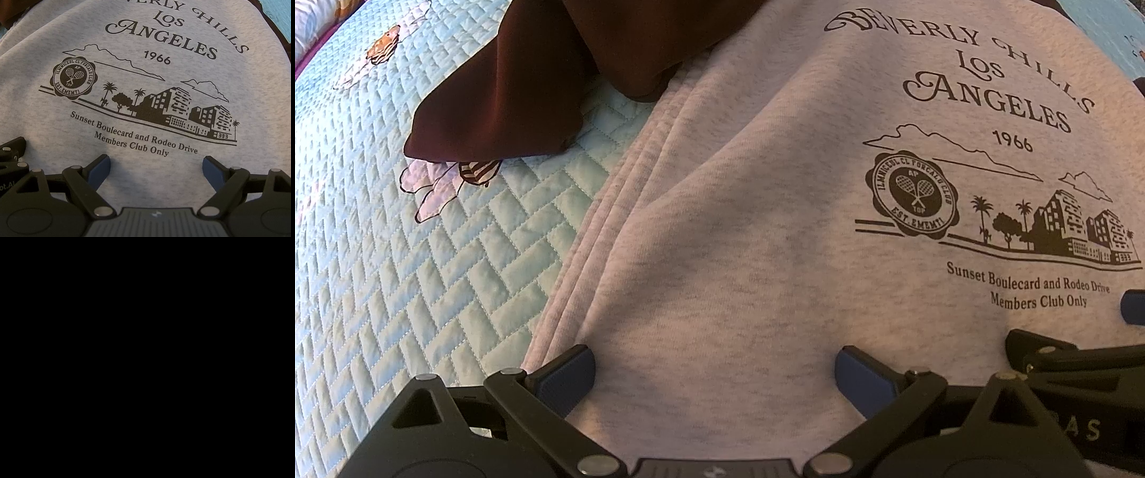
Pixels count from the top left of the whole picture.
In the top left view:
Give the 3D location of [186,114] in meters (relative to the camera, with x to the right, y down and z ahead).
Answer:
(0.038, -0.003, 0.166)

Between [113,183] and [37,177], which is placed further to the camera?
[113,183]

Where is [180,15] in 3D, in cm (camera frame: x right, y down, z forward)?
(4.5, -13.8, 21.4)

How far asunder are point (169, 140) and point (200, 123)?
3.5 cm

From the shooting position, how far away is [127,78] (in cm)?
17.0

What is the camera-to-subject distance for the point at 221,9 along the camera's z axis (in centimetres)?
24.0

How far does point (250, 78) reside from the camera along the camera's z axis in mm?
192

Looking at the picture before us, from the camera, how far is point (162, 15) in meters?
0.208

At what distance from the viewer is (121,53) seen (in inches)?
7.05

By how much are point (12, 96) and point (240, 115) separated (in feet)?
0.772

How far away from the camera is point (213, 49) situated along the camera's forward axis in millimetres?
199

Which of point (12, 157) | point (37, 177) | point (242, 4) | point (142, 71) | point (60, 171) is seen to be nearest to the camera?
point (37, 177)

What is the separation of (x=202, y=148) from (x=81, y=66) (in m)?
0.140

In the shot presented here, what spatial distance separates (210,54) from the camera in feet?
0.639

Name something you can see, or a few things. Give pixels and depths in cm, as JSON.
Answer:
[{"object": "sweatshirt", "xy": [133, 30], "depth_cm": 19.3}]

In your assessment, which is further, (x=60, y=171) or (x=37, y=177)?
(x=60, y=171)

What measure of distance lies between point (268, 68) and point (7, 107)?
29.6cm

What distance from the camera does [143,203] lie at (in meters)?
0.139
